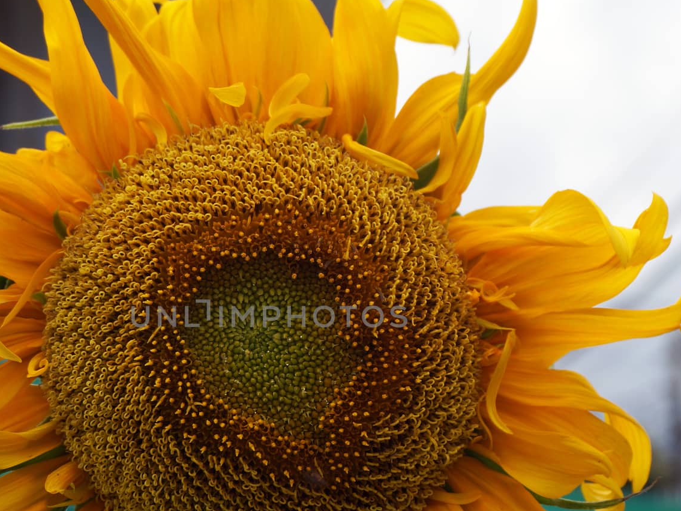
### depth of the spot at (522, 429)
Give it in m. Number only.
0.362

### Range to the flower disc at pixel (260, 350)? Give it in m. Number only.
0.355

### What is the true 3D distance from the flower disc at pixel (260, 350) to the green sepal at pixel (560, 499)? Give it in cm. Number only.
9.3

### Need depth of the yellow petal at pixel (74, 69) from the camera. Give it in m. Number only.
0.364

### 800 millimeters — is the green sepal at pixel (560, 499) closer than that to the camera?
Yes.

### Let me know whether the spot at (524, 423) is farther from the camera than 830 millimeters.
No.

